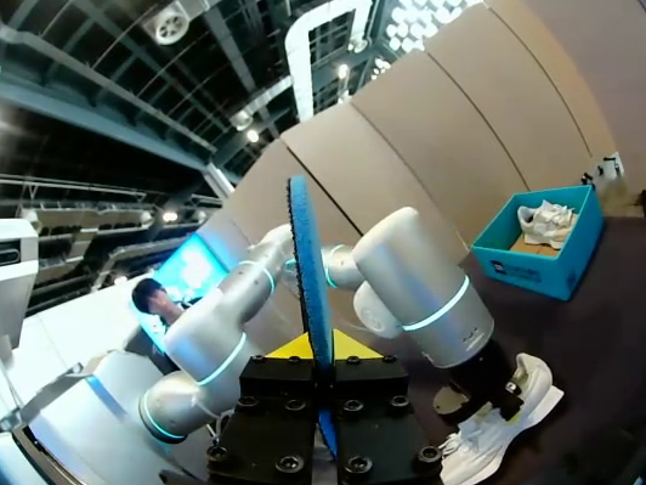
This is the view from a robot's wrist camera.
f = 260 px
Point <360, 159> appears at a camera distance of 1.77m.
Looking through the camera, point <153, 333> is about 1.75m away.
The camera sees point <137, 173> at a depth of 4.80m.
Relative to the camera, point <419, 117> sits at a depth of 1.74m.
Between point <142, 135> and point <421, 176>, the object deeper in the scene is point <142, 135>.
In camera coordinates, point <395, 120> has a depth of 1.81m.
